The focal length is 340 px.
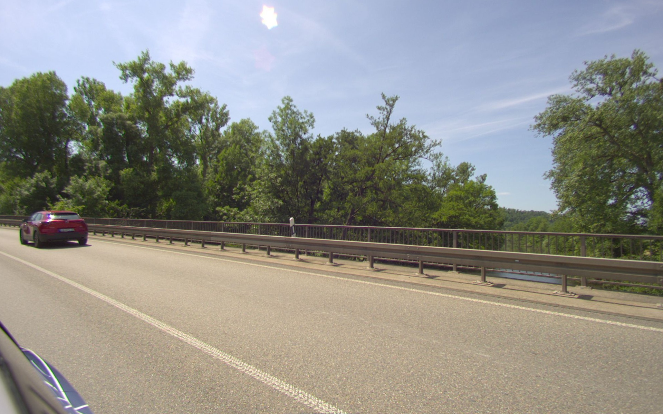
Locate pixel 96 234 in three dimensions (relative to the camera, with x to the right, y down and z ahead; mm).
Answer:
(-9368, 1147, 14059)

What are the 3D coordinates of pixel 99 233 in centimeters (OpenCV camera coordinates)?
(-934, 111, 1419)

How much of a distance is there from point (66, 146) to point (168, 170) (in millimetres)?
24113

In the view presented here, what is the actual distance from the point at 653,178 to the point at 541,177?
33.2m

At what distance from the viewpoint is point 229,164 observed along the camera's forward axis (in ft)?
228

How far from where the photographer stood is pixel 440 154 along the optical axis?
26587mm

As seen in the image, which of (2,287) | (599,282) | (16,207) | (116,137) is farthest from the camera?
(116,137)

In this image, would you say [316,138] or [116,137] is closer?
[316,138]

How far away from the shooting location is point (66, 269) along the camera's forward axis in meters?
9.26

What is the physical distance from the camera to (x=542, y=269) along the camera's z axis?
229 inches

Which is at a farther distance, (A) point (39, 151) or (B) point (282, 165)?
(A) point (39, 151)

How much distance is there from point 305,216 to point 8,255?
82.1 ft

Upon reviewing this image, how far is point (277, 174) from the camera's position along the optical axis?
2876 cm

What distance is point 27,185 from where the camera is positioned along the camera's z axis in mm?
52063

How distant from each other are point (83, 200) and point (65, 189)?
12.7 metres

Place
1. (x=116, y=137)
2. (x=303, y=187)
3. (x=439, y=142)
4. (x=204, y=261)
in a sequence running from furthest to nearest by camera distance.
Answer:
(x=116, y=137), (x=303, y=187), (x=439, y=142), (x=204, y=261)

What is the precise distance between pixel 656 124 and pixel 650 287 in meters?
49.4

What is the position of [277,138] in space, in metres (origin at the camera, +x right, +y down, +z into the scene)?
(-3.87, -5.23, 27.41)

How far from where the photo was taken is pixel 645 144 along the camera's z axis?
143ft

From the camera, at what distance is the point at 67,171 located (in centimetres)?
6672

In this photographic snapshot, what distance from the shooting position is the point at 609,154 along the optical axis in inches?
1687

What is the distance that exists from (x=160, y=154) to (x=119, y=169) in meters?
9.03

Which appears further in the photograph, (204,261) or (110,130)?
(110,130)
